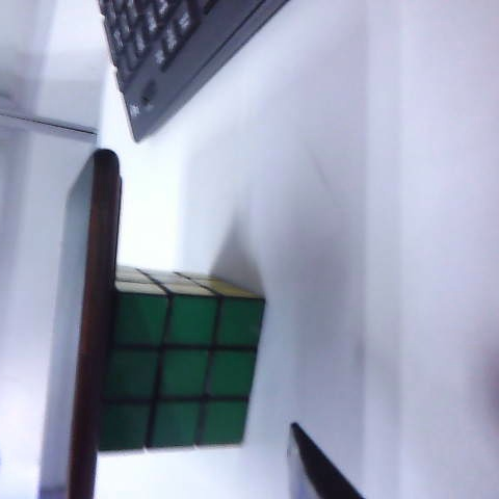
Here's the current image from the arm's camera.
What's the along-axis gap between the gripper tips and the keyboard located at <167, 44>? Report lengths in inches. 8.4 inches.
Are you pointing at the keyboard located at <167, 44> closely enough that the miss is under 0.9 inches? No.
